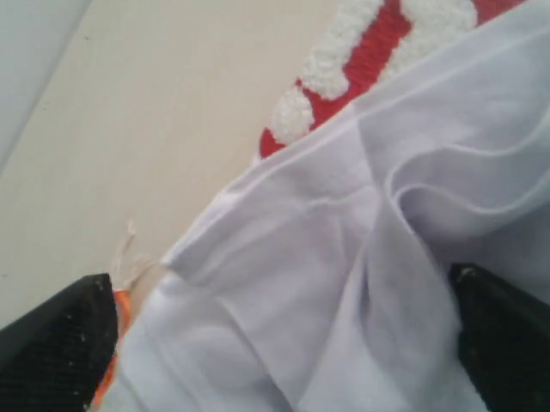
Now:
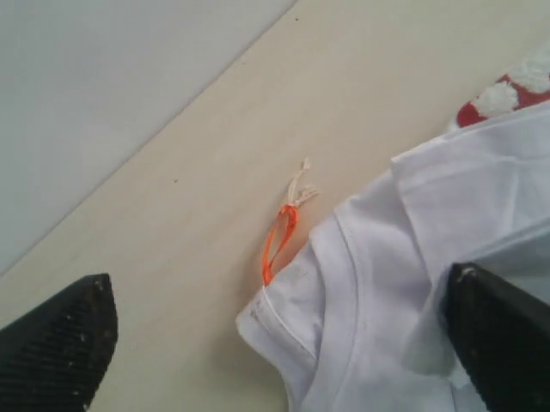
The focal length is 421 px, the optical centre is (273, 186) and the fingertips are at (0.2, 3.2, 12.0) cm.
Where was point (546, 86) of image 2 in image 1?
[341, 85]
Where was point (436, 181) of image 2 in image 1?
[238, 254]
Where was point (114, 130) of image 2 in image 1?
out of view
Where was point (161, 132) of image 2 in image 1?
out of view
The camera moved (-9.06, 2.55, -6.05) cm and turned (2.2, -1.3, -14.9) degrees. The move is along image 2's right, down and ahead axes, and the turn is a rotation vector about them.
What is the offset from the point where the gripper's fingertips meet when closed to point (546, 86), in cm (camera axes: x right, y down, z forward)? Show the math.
Same point in image 1: (341, 85)
Lens distortion: small
With the camera's turn undone = (341, 85) rotated by (-2.2, 1.3, 14.9) degrees = (372, 123)
Parallax in x = 372 − 546 = -174 px
Pixels from centre = 372 − 273 = 99 px
Depth = (focal length × move right − pixels from centre × move ahead) ÷ parallax = (421 × (-9.06) − 99 × (-6.05)) ÷ (-174) = (-3814.26 − (-598.95)) ÷ (-174) = -3215.31 ÷ (-174) = 18.5 cm
Right of the camera ≈ 11.9 cm
Down from the camera ≈ -4.3 cm
From the fingertips = (right, down, depth) − fingertips = (11.9, -4.3, 18.5) − (0.2, 3.2, 12.0) = (11.7, -7.5, 6.5) cm
Is that point where the fingertips would close? no
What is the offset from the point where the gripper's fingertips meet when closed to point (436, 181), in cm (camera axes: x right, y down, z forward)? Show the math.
Same point in image 1: (238, 254)
Lens distortion: small
With the camera's turn undone = (238, 254) rotated by (-2.2, 1.3, 14.9) degrees = (229, 260)
Parallax in x = 229 − 436 = -207 px
Pixels from centre = 229 − 273 = -44 px
Depth = (focal length × move right − pixels from centre × move ahead) ÷ parallax = (421 × (-9.06) − (-44) × (-6.05)) ÷ (-207) = (-3814.26 − 266.2) ÷ (-207) = -4080.46 ÷ (-207) = 19.7 cm
Right of the camera = (x − centre x) × depth ÷ focal length = (436 − 273) × 19.7 ÷ 421 = 7.6 cm
Down from the camera = (y − centre y) × depth ÷ focal length = (181 − 186) × 19.7 ÷ 421 = -0.2 cm
From the fingertips = (right, down, depth) − fingertips = (7.6, -0.2, 19.7) − (0.2, 3.2, 12.0) = (7.4, -3.4, 7.7) cm
Is that point where the fingertips would close? no
